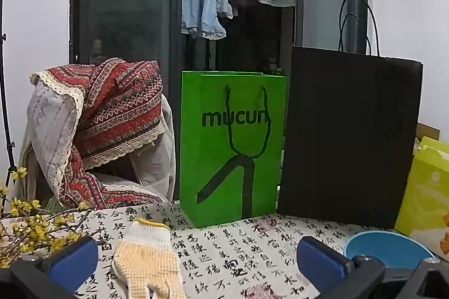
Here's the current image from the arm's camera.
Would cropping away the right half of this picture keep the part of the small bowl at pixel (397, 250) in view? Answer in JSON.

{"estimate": "no"}

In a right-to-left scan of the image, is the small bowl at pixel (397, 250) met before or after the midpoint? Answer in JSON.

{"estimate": "before"}

